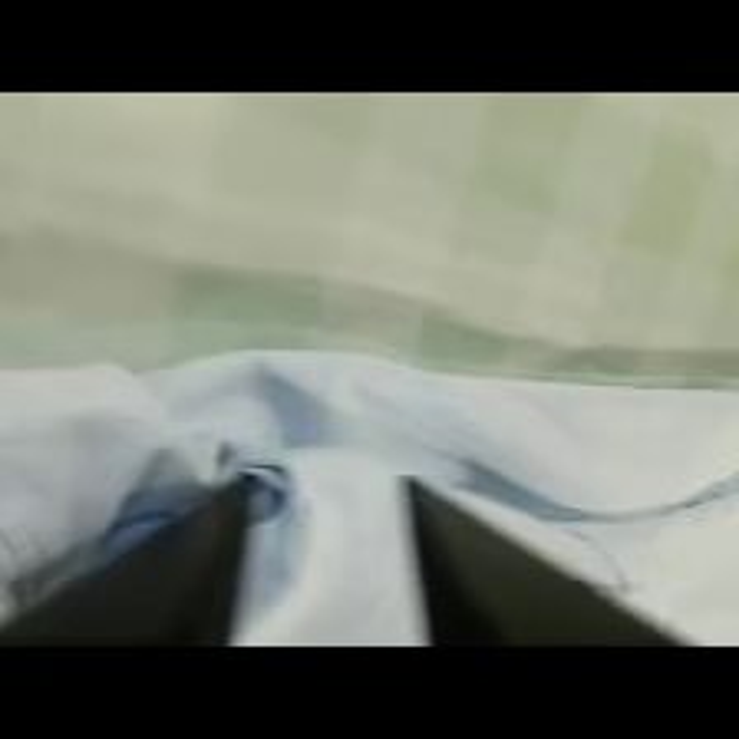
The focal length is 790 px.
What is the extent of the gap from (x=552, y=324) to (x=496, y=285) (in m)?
0.04

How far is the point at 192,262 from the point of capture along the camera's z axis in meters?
0.18

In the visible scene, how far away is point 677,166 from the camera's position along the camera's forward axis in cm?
27.6

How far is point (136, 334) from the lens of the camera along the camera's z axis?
18.5cm

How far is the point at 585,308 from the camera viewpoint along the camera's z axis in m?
0.28

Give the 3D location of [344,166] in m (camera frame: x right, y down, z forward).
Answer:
(0.000, -0.054, 0.198)

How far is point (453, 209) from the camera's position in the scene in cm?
22.4

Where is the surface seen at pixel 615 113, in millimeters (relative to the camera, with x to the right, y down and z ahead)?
(85, -84, 248)

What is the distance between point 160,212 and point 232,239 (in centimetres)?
2.0

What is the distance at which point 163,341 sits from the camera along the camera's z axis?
19.0 centimetres

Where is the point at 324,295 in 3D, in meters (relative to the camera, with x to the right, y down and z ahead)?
(-0.005, -0.023, 0.212)

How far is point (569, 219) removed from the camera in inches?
9.99

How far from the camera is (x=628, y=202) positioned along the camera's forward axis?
10.54 inches

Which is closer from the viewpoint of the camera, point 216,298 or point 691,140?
point 216,298

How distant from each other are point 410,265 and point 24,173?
0.11 meters

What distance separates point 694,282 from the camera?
30.9 cm

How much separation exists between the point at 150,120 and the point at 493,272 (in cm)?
11.8

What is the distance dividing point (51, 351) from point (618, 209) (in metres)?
0.19

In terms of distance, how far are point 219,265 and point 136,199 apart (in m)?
0.03

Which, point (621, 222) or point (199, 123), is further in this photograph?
point (621, 222)
